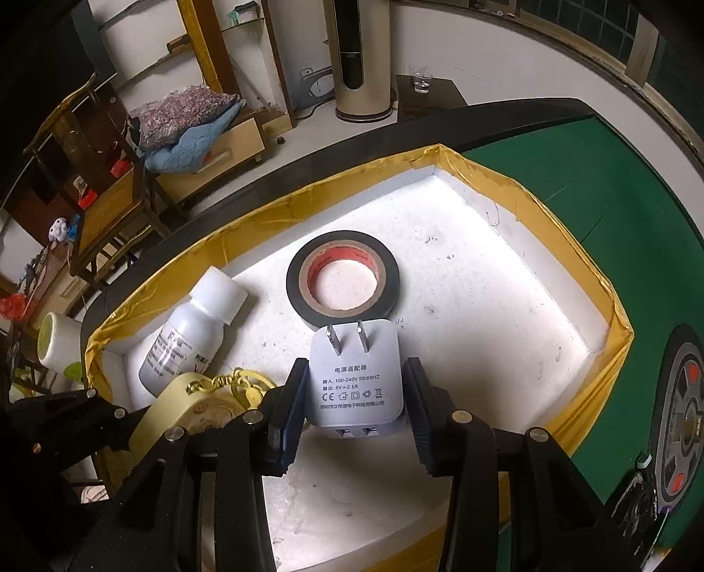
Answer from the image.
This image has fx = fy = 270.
Do you have the bottle in sight? Answer yes or no.
=> Yes.
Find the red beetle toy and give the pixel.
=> I can't find the red beetle toy in this picture.
Tell me the distance from the viewpoint to the spot at x=517, y=286. Measure in cm.
=> Around 14.6cm.
At which pixel can you see a tape roll, and how far away, in cm?
=> x=343, y=281, 15.5cm
The white power adapter at x=356, y=387 and the spot at x=180, y=294: distance? Measure in cm.
=> Estimated: 12.3cm.
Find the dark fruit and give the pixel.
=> I can't tell, because I don't see any dark fruit.
